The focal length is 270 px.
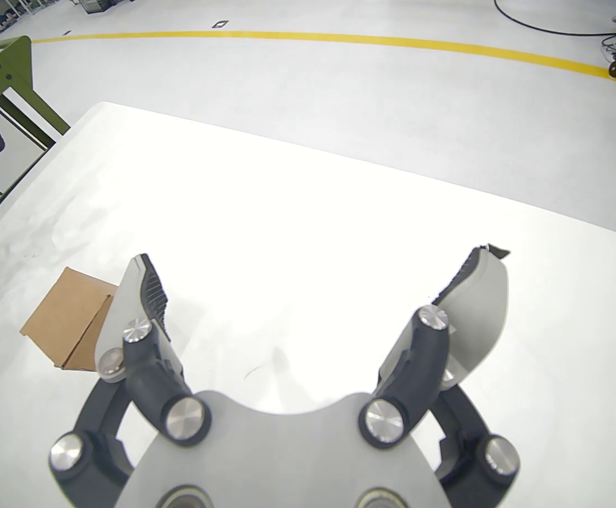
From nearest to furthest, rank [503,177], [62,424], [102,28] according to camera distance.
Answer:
[62,424], [503,177], [102,28]

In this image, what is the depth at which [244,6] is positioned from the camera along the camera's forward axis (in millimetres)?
2023

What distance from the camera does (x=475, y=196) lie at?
307mm

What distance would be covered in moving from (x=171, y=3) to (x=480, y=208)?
3.682m

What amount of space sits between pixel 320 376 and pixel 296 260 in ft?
0.415

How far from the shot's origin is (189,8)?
223.1cm

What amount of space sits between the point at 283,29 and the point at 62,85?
198.9 centimetres

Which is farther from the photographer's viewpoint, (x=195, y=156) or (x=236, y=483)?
(x=195, y=156)

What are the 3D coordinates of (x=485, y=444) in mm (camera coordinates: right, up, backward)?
(46, -49, -69)

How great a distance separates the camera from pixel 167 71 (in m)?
1.750

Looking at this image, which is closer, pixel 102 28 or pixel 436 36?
pixel 436 36

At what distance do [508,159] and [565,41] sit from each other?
3.315 ft

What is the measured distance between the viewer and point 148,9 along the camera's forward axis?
2.440 m

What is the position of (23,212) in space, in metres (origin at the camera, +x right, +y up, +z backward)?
(-0.540, 0.077, -0.450)

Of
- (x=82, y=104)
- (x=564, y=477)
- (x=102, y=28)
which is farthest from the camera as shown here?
(x=102, y=28)

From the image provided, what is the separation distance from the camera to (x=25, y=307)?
0.363 metres

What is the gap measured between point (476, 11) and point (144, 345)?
7.736 ft

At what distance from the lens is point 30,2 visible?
10.764ft

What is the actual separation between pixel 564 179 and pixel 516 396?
3.676 ft

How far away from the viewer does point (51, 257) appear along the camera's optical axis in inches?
15.45

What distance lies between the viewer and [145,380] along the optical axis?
0.069 meters

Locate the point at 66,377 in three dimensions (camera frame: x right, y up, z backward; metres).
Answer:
(-0.303, -0.155, -0.313)

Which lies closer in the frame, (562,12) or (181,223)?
(181,223)
